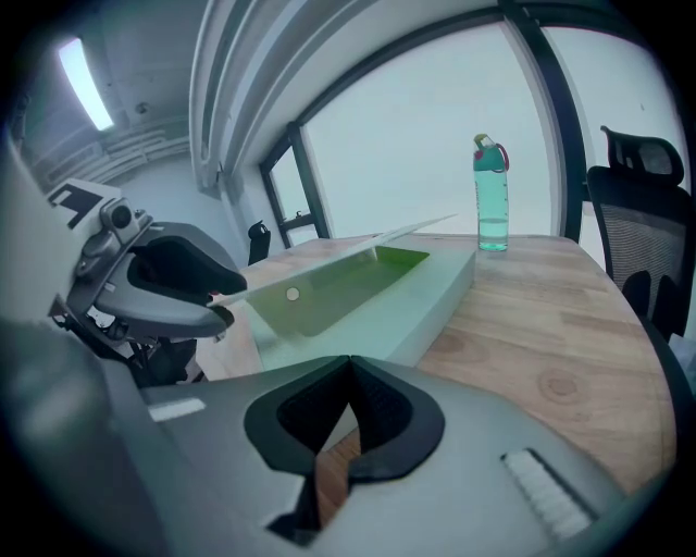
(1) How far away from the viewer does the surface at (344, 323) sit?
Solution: Roughly 15.7 centimetres from the viewpoint.
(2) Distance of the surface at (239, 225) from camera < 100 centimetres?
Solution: No.
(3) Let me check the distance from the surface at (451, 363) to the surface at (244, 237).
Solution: Roughly 282.1 centimetres in a straight line.
